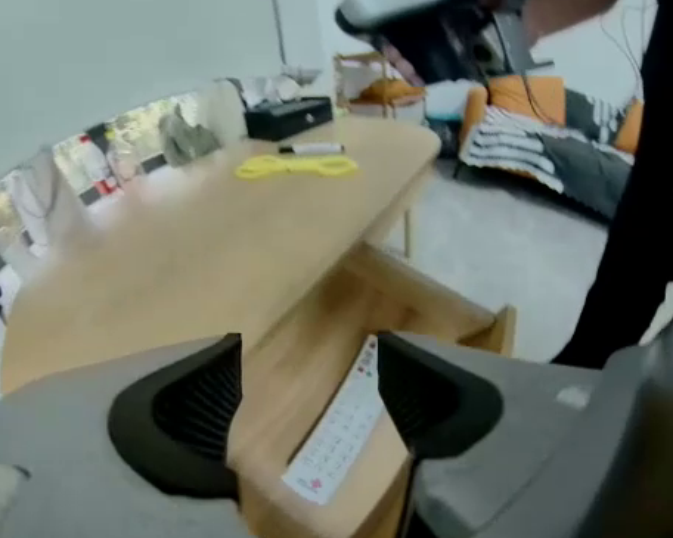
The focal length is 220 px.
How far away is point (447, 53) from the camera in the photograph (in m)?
0.125

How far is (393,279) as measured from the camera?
0.994 ft

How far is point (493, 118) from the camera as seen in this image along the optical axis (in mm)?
910

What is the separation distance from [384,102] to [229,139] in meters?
0.711

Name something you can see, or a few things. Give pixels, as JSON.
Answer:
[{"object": "remote", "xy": [341, 434]}]

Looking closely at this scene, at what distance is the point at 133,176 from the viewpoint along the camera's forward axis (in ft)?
1.444

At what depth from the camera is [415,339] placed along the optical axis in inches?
3.58

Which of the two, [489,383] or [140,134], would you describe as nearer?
[489,383]

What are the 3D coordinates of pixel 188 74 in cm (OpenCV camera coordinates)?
(-53.9, -69.2, 51.0)

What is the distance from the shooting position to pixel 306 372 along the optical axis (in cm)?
26.1

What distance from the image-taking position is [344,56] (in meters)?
0.775

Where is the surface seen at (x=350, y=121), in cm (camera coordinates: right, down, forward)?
(5.3, -46.6, 61.1)

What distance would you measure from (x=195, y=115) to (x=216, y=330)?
2.701ft

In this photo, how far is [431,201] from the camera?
1.130 meters

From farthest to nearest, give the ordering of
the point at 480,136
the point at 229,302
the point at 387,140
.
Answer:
the point at 480,136, the point at 387,140, the point at 229,302

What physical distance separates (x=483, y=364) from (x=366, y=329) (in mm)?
240

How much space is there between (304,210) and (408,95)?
1.122 metres

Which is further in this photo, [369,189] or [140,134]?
[140,134]
